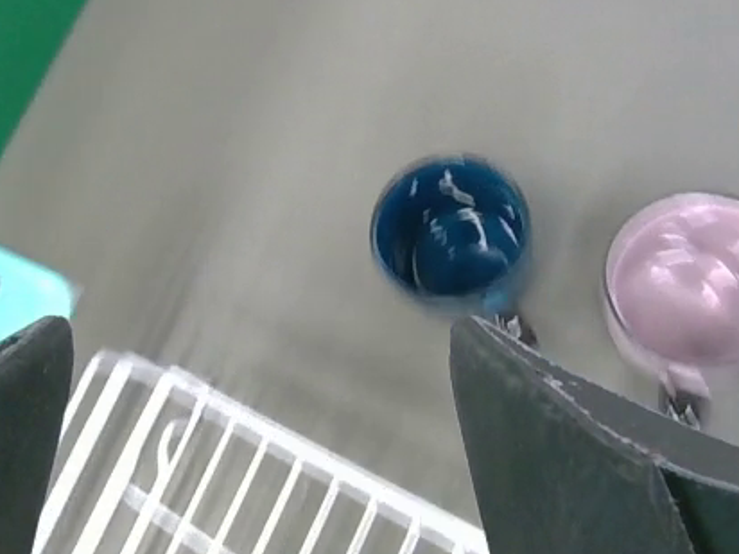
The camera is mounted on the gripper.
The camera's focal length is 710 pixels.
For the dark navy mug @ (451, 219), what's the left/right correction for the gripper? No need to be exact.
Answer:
The sideways correction needed to align the end effector with the dark navy mug @ (451, 219) is 5 inches right.
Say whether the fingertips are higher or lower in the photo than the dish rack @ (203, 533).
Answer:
The fingertips are higher in the photo.
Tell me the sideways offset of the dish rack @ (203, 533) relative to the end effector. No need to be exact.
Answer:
To line the gripper up with the dish rack @ (203, 533), it needs to move 2 inches left.
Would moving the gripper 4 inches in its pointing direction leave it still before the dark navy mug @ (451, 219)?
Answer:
yes
